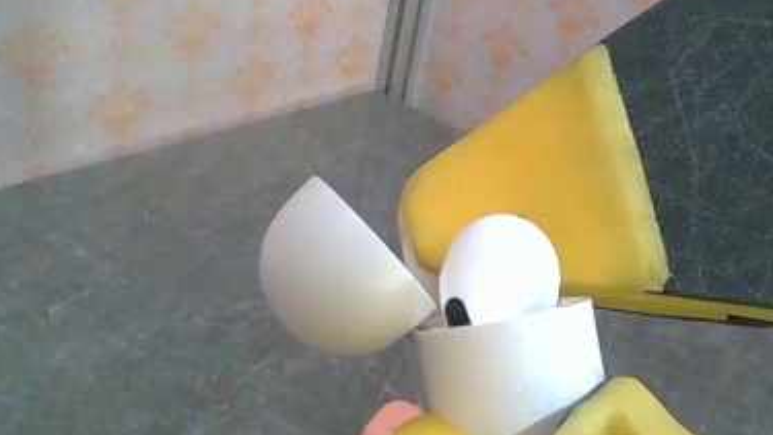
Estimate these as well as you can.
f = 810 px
1. I'd like to know the width of the lid. I need it in m.
0.019
2. Tell me the distance from the camera to the lid. I need it in m.
0.084
